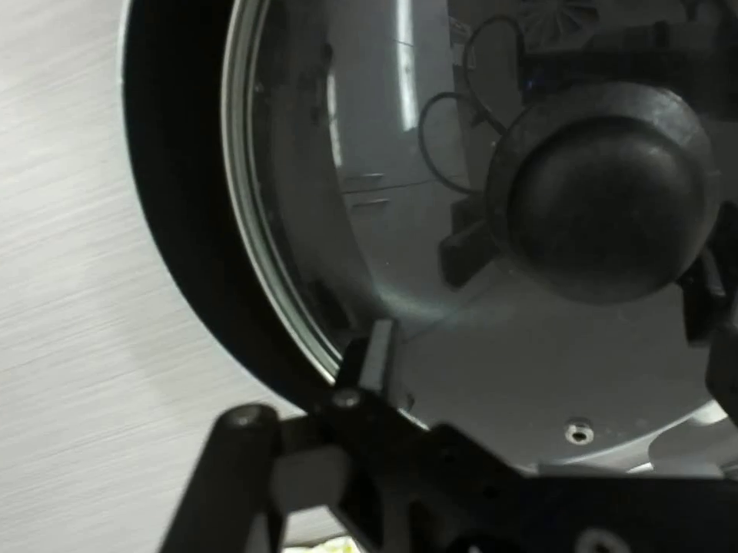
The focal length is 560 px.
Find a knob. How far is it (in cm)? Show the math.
Location: (607, 207)
Edge pixels: (486, 212), (716, 175)
Span in pixels = √((716 − 486)² + (212 − 175)²) = 233 px
Physical span ≈ 5.4 cm
Depth = focal length × physical span / span in pixels = 560 × 5.4 / 233 = 13.0 cm
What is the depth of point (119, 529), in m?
0.365
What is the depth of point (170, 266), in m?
0.188
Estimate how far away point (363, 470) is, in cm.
10.9
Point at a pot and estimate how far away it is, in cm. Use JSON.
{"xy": [177, 193], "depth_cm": 18.5}
